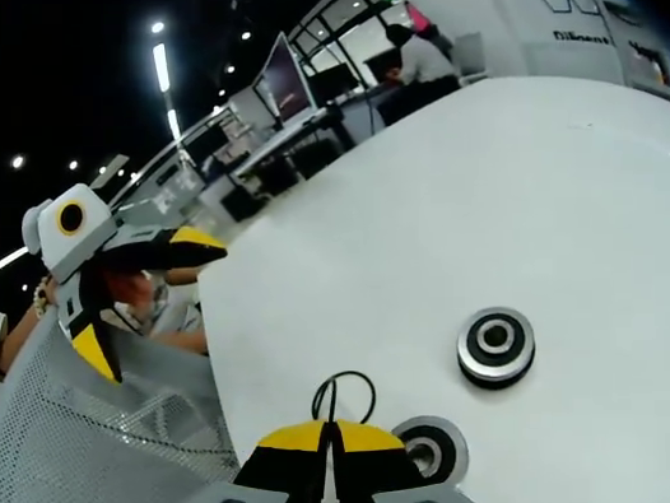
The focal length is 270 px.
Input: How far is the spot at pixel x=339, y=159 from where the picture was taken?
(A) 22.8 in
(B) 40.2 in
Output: A
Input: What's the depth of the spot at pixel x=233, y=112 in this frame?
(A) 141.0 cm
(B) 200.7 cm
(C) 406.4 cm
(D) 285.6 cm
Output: C
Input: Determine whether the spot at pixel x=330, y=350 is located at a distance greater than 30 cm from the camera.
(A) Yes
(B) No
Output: B
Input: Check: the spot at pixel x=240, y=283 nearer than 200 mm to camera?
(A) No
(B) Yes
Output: A
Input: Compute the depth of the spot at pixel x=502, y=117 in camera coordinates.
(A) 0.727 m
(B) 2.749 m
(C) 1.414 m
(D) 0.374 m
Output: D
